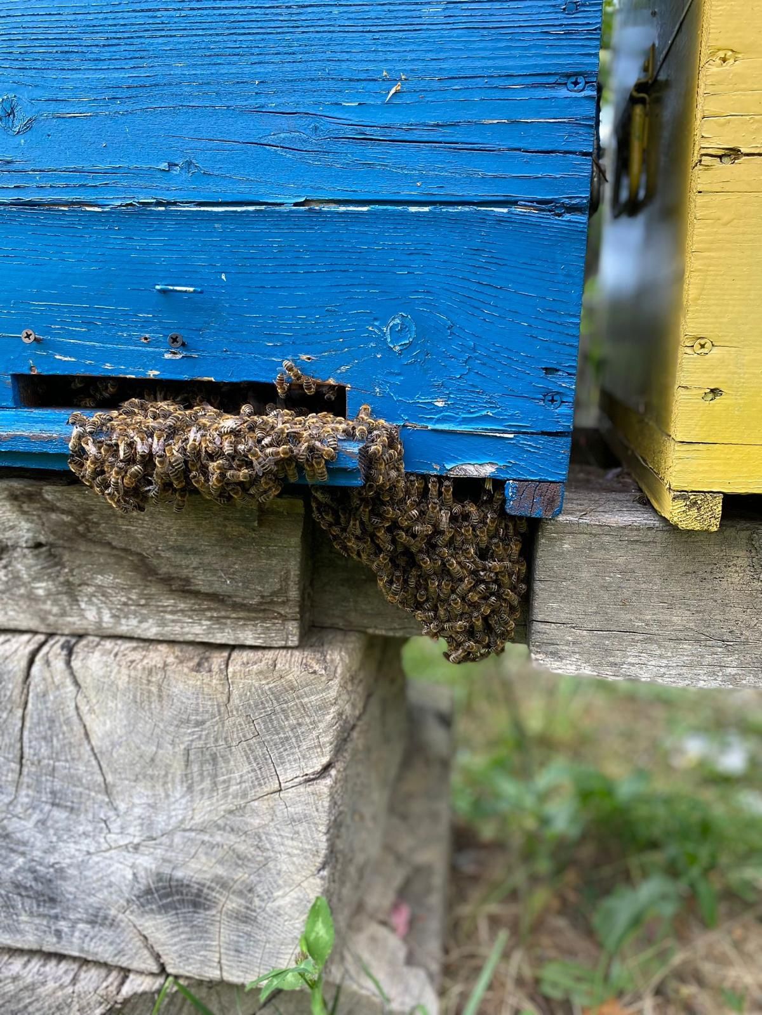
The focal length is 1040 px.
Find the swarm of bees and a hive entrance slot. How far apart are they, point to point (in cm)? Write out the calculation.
Swarm of bees: at (362, 523), depth ≈ 48.6 cm
Hive entrance slot: at (167, 392), depth ≈ 52.0 cm
Difference in the image plane ≈ 11.8 cm
Depth difference = 52.0 − 48.6 = 3.4 cm
Total distance = √(difference in the image plane² + depth difference²) = √(11.8² + 3.4²) = 12.3 cm
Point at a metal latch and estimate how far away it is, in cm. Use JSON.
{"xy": [636, 146], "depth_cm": 57.0}
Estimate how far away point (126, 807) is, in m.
0.55
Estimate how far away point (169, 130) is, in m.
0.48
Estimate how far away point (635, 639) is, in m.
0.51
